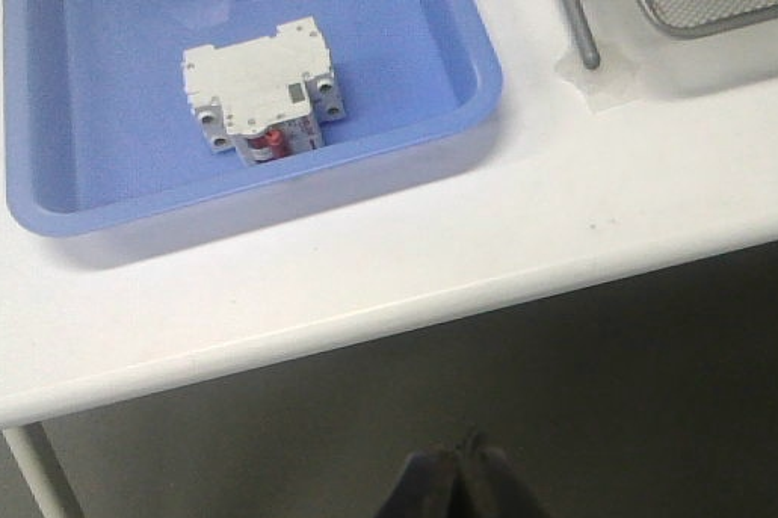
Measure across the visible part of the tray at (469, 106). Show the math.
Real span ~ 25.7 cm
Opposite edges: (6, 118), (487, 118)
Span in the image = 487 - 6 = 481 px
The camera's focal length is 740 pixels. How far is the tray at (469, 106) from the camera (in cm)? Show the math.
Depth = focal length * real span / span in the image = 740 * 25.7 / 481 = 39.5 cm
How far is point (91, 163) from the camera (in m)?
0.416
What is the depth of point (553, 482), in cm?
108.5
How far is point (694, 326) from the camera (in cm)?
114.1
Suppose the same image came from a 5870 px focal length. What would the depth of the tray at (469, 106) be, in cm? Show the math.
Depth = focal length * real span / span in the image = 5870 * 25.7 / 481 = 313.6 cm
